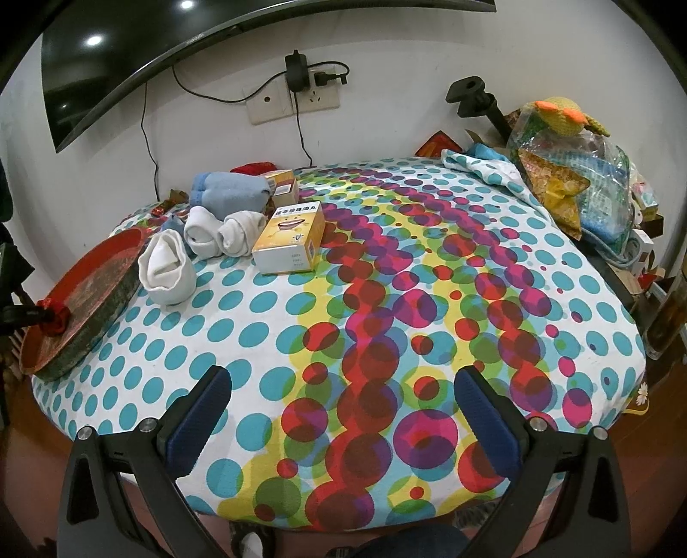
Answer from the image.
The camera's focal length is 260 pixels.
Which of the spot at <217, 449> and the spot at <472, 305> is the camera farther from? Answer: The spot at <472, 305> lies farther out.
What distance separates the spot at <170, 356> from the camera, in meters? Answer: About 0.183 m from the camera.
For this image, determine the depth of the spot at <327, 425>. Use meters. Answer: 0.132 m.
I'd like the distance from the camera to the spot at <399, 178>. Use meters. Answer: 0.374 m, roughly.
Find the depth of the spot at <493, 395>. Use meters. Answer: 0.079 m, roughly.
